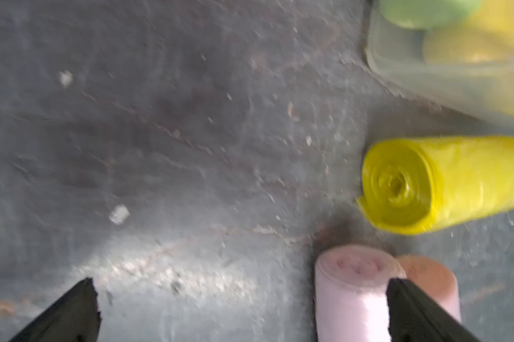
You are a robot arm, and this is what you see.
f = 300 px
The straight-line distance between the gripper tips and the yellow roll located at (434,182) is 11.8 cm.
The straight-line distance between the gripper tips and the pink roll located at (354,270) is 9.0 cm.
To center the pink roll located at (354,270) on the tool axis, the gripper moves 6.2 cm to the right and 4.6 cm down.
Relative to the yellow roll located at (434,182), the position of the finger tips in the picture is lower.
